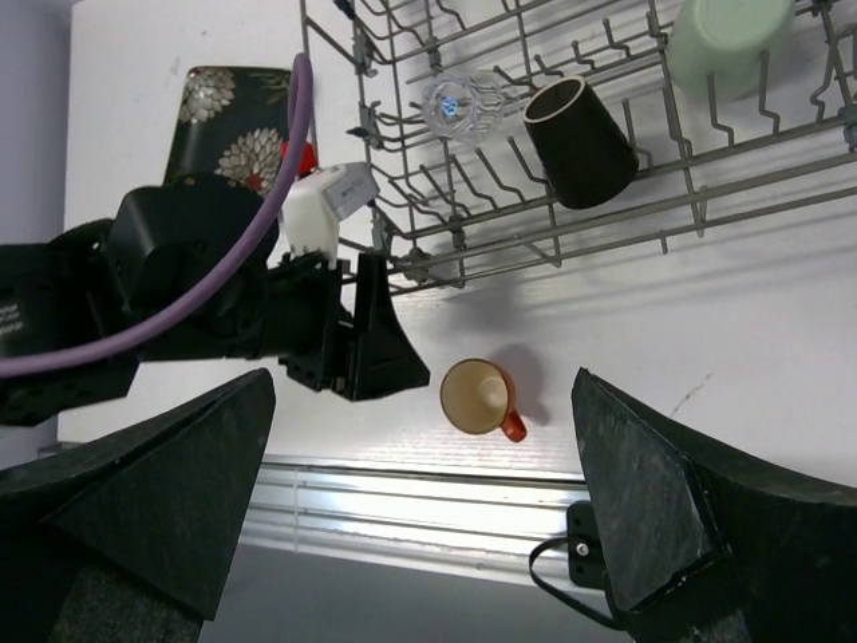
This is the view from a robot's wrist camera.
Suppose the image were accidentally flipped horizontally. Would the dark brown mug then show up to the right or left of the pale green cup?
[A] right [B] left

[A]

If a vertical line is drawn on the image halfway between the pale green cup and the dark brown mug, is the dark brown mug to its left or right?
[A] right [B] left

[B]

